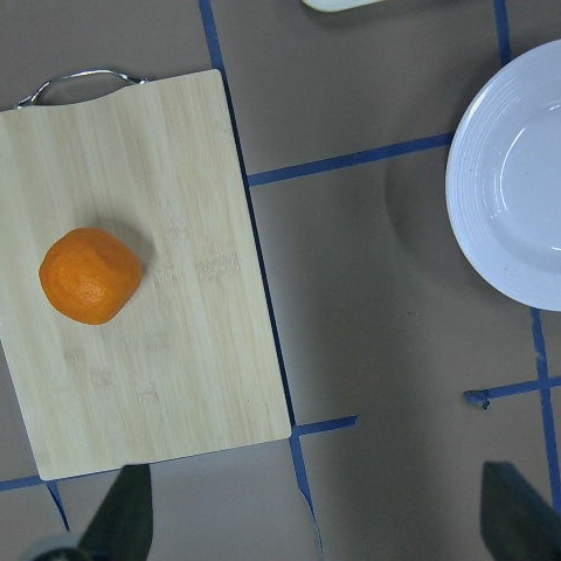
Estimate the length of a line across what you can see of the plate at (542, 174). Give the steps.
True span ≈ 21.3 cm
Edges: (543, 46), (543, 307)
Span in pixels = 307 − 46 = 261 px
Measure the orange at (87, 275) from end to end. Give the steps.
True span ≈ 7.3 cm
Edges: (58, 311), (117, 240)
Span in pixels = √((117 − 58)² + (311 − 240)²) = 92 px
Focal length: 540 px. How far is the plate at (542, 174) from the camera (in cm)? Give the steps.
Depth = focal length × true span / span in pixels = 540 × 21.3 / 261 = 44.1 cm
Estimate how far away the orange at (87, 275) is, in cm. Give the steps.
Depth = focal length × true span / span in pixels = 540 × 7.3 / 92 = 42.8 cm
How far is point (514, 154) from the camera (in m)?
0.463
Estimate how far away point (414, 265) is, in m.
0.490
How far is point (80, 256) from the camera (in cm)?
42.0
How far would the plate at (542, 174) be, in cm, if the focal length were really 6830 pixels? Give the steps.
Depth = focal length × true span / span in pixels = 6830 × 21.3 / 261 = 557.4 cm
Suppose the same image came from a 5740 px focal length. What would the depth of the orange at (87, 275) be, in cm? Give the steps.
Depth = focal length × true span / span in pixels = 5740 × 7.3 / 92 = 455.5 cm
